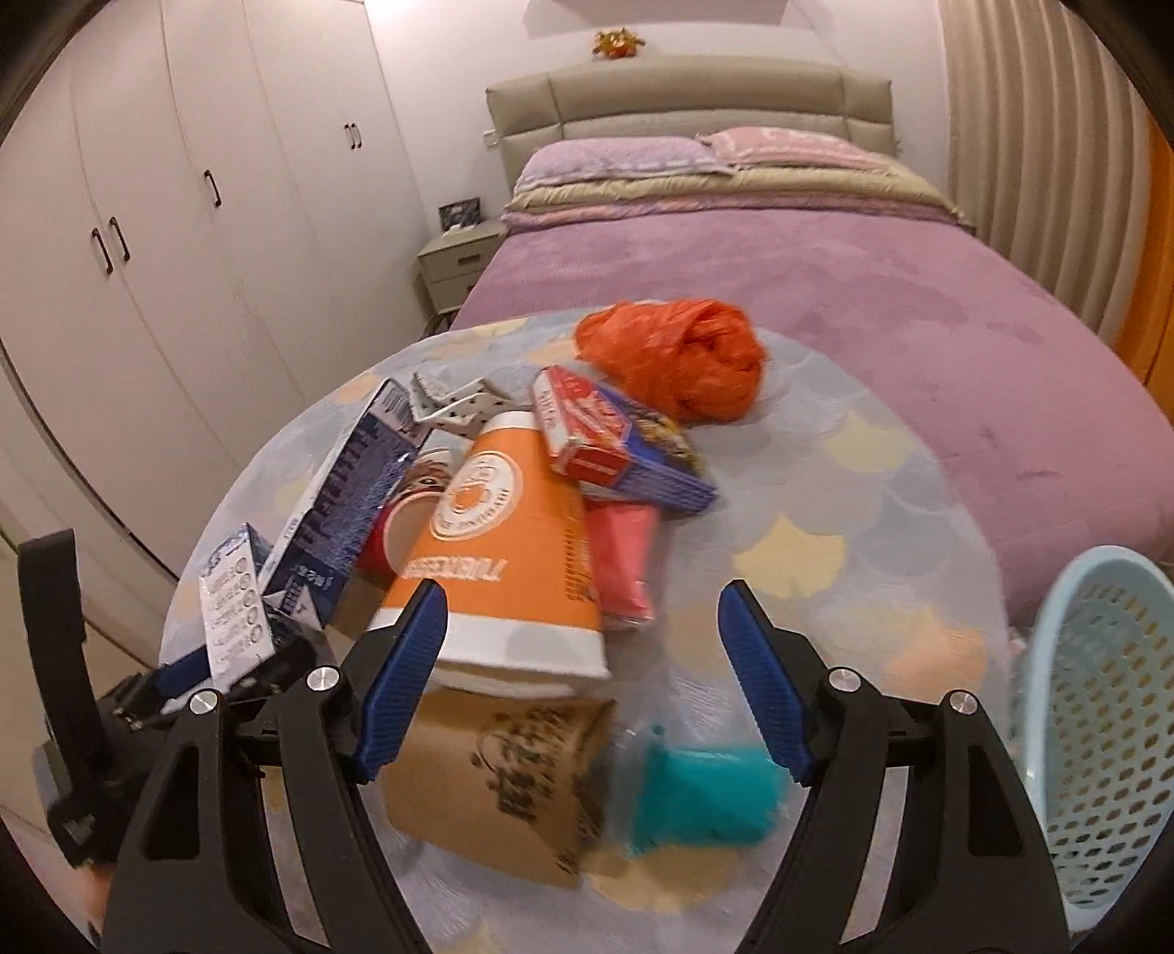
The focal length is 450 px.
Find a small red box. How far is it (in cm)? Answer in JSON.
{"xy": [580, 425], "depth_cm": 18.3}
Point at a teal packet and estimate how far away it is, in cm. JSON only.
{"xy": [701, 800], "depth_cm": 11.5}
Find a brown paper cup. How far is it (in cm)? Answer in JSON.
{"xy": [505, 785], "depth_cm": 11.7}
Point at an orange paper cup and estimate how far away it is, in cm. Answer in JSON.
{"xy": [505, 542], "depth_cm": 15.7}
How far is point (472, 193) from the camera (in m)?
1.898
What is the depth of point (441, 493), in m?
0.209
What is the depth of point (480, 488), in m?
0.176
